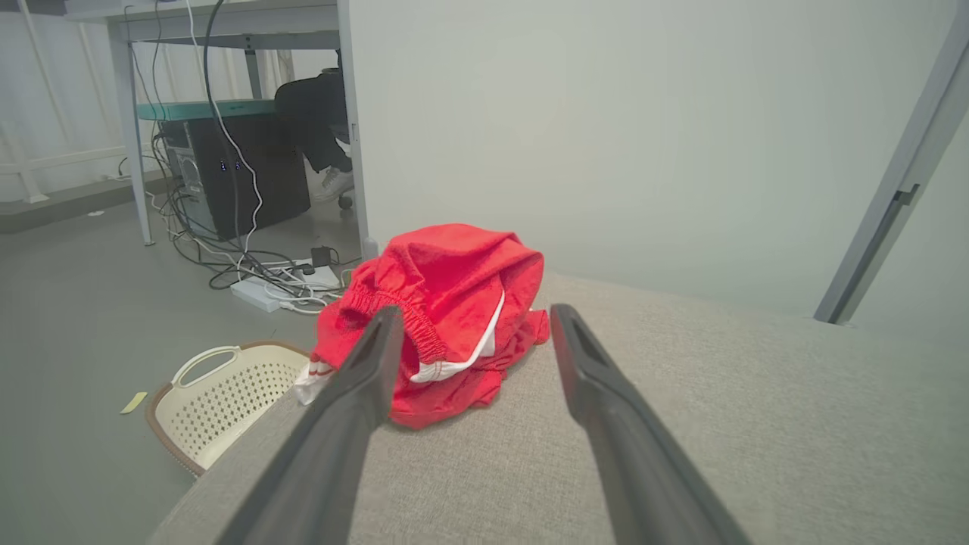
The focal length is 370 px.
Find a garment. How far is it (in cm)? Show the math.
Pixel: (456, 271)
Edges: (370, 260), (505, 370)
Apparent span = sqrt((505 - 370)^2 + (370 - 260)^2) = 174 px
True span ≈ 13.6 cm
Distance = focal length * true span / apparent span = 370 * 13.6 / 174 = 28.9 cm
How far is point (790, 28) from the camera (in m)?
0.53
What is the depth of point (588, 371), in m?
0.08
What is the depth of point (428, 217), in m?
0.83
